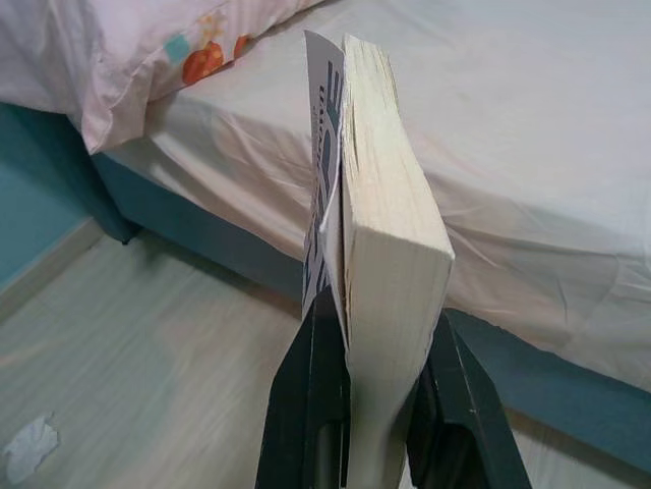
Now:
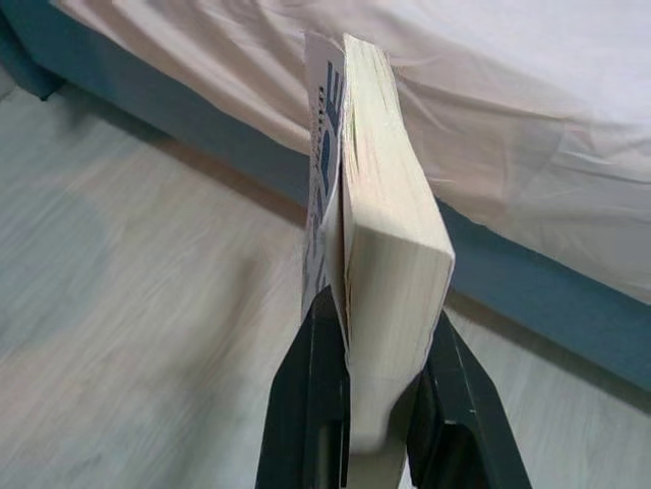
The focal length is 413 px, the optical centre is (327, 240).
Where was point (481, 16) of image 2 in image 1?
[517, 166]
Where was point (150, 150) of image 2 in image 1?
[214, 282]
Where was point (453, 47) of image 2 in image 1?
[496, 197]
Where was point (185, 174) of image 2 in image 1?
[246, 303]
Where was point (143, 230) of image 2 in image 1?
[208, 360]
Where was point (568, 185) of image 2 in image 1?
[634, 315]
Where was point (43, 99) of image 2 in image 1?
[124, 243]
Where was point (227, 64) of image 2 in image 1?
[290, 217]
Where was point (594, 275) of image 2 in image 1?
out of view
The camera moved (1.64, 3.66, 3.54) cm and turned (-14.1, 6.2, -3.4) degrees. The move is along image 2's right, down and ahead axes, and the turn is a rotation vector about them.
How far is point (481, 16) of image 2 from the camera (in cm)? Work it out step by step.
Same point in image 1: (517, 166)
Lens distortion: small
Without the rotation = (517, 166) rotated by (14.1, -6.2, 3.4) degrees = (484, 71)
Disparity in y = 71 - 16 = 55 px
Pixels from centre = 71 - 240 = -169 px
Depth = (focal length * move down - pixels from centre * move ahead) / disparity = (413 * 3.66 - (-169) * 3.54) / 55 = (1511.58 - (-598.26)) / 55 = 2109.84 / 55 = 38.4 cm
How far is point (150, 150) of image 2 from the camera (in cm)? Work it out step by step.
Same point in image 1: (214, 282)
Lens distortion: small
Without the rotation = (214, 282) rotated by (14.1, -6.2, 3.4) degrees = (164, 171)
Disparity in y = 171 - 150 = 21 px
Pixels from centre = 171 - 240 = -69 px
Depth = (focal length * move down - pixels from centre * move ahead) / disparity = (413 * 3.66 - (-69) * 3.54) / 21 = (1511.58 - (-244.26)) / 21 = 1755.84 / 21 = 83.6 cm
